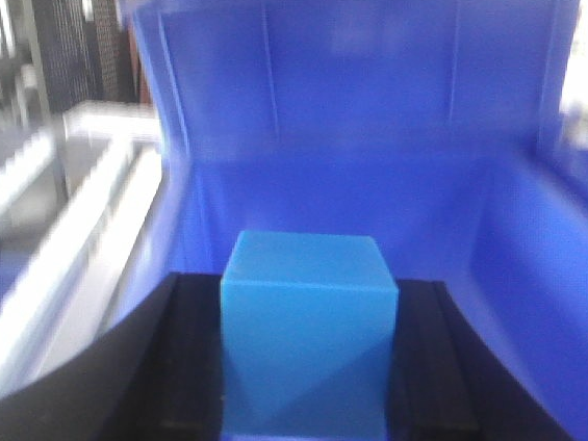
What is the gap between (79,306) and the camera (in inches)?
21.50

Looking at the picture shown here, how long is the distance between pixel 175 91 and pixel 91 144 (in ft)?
1.74

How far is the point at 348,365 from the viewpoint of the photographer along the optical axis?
105 mm

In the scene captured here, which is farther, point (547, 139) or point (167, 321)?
point (547, 139)

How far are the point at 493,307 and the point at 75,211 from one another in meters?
0.58

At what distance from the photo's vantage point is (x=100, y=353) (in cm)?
8.3

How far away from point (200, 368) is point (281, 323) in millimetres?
20

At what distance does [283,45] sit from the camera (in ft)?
1.67

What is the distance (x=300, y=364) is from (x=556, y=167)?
48.9 cm

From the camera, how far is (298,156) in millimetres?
538

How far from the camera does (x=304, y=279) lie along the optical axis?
10.2cm

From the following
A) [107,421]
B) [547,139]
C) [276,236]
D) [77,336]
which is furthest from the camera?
[547,139]

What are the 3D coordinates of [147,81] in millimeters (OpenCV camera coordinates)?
(-149, -142, 521)

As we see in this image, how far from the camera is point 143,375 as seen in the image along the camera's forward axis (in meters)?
0.08

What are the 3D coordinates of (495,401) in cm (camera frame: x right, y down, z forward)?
(3.0, 2.7, 7.8)

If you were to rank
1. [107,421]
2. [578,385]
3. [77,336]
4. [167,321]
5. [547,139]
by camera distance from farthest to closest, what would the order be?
[547,139] > [77,336] > [578,385] > [167,321] > [107,421]

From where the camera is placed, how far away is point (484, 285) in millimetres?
576

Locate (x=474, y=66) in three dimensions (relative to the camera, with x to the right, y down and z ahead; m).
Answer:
(0.185, -0.159, 0.529)

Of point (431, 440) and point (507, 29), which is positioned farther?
point (507, 29)

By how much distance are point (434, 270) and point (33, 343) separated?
44.9cm

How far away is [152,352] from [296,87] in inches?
18.66

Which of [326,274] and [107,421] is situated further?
[326,274]

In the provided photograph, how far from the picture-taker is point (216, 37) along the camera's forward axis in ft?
1.65
